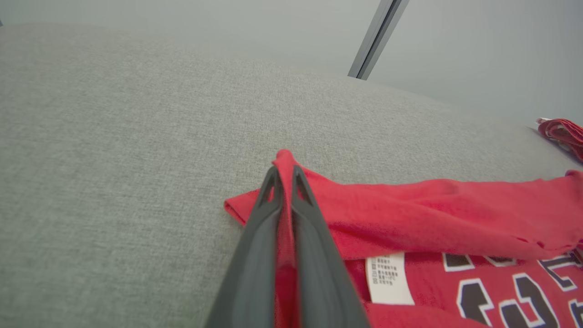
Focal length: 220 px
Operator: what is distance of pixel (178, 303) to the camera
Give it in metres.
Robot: 0.100 metres
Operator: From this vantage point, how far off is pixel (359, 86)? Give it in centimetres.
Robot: 31.6 centimetres
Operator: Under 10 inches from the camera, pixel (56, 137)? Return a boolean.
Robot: true
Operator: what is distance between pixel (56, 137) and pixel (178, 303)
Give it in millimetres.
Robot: 142 millimetres
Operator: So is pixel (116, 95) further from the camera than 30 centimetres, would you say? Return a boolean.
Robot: false
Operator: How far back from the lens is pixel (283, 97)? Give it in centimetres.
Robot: 24.3 centimetres
